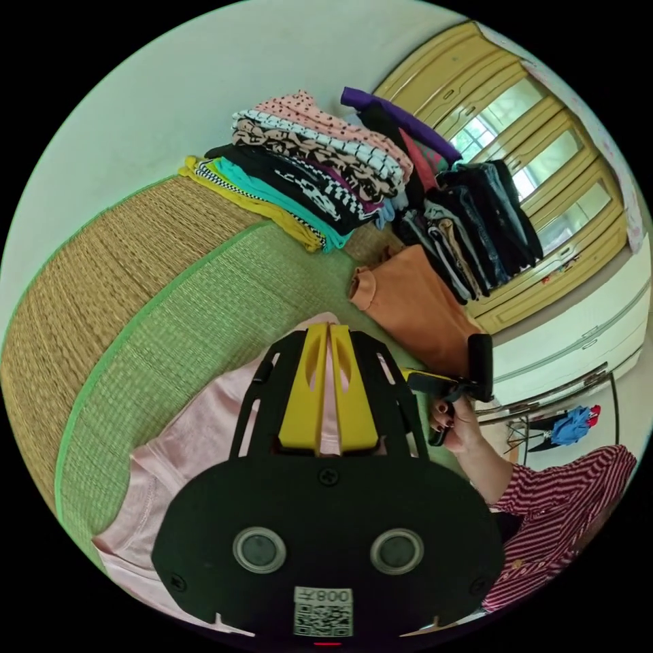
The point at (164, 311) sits 0.171 meters from the camera.
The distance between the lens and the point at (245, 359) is 0.205 meters.
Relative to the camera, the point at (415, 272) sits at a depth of 0.347 meters.
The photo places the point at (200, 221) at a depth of 0.230 meters.
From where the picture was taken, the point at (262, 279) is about 0.252 meters away.
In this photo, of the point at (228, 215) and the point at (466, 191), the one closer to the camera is the point at (228, 215).
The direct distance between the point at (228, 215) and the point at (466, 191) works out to 0.579 meters.
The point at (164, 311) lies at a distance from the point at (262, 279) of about 0.135 meters.
